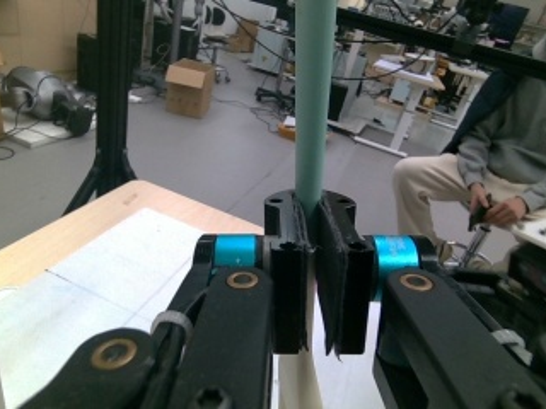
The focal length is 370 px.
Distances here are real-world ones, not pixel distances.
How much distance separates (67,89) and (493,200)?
226.8cm

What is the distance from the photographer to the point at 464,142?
1436 mm

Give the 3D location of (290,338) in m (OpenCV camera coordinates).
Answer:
(0.004, 0.031, 0.086)

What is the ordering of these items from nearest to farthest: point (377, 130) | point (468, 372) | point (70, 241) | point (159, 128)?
point (468, 372), point (70, 241), point (159, 128), point (377, 130)

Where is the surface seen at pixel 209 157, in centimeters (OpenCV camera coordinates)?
(-39.8, -29.1, 229.7)

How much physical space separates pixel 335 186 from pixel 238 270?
232.2 centimetres

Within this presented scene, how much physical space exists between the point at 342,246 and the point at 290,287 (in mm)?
15

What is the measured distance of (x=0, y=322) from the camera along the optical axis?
377 millimetres

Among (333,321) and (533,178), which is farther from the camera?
(533,178)

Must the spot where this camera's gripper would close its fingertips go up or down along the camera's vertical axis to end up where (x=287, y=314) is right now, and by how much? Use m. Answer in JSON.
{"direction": "down", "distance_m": 0.018}

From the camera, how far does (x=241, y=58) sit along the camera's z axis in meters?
4.704

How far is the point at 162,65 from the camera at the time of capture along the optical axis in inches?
132.55

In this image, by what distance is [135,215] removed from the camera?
0.588 meters

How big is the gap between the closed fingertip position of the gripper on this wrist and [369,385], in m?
0.376

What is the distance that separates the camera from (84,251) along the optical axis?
0.492 meters

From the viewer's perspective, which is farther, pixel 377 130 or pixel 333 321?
pixel 377 130

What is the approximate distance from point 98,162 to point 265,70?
343.9 centimetres

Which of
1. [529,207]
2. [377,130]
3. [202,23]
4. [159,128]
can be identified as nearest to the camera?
[529,207]

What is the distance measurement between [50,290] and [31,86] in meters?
2.074

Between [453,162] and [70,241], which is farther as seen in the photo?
[453,162]

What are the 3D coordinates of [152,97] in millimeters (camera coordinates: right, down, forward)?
(-989, -876, 3024)

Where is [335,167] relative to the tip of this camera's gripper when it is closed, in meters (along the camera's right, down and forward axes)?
(0.432, -0.268, 2.524)

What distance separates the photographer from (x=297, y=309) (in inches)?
3.31

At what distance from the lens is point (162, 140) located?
2368mm

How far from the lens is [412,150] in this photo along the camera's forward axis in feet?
11.100

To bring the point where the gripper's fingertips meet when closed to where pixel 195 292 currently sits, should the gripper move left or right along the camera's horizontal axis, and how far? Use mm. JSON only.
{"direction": "left", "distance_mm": 24}

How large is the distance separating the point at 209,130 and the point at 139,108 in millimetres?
574
